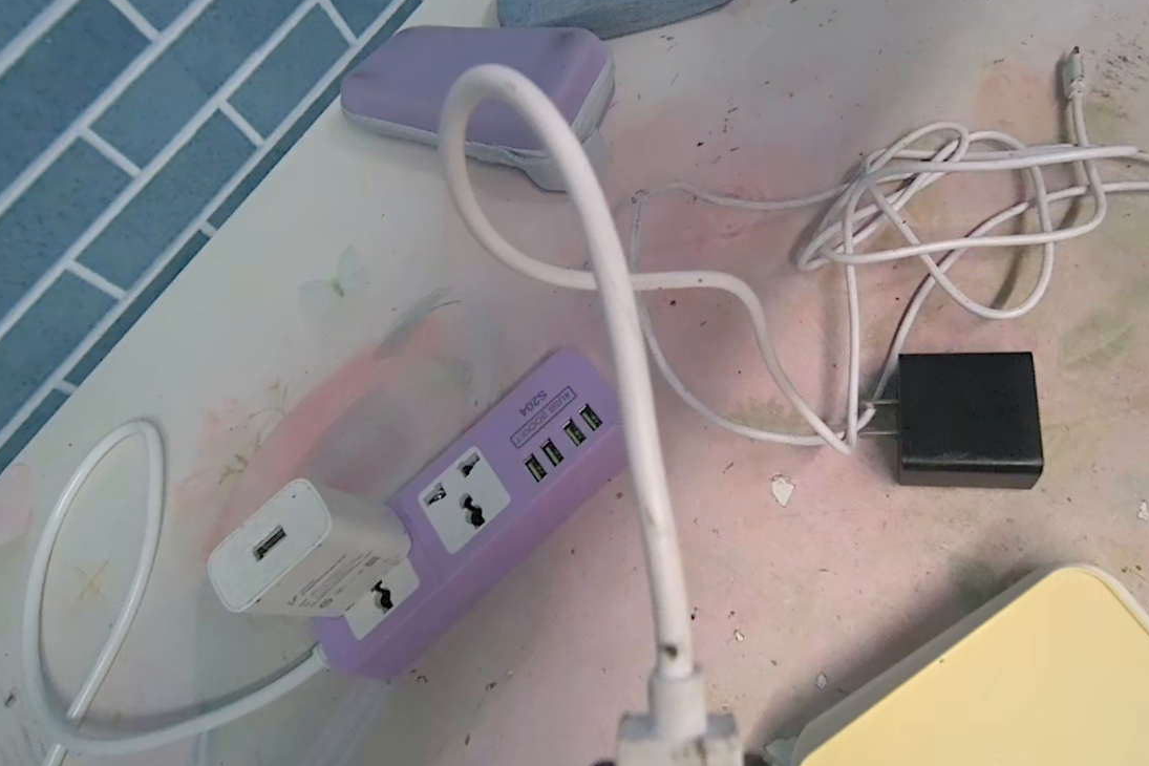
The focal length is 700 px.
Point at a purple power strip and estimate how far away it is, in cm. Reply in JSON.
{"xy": [535, 456], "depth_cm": 30.3}
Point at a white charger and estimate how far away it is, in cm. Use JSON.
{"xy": [318, 544], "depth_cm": 24.8}
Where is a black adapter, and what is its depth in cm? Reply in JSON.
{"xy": [969, 425], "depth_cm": 26.7}
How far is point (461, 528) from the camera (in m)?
0.30
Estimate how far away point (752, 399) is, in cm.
32.0
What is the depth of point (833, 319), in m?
0.33
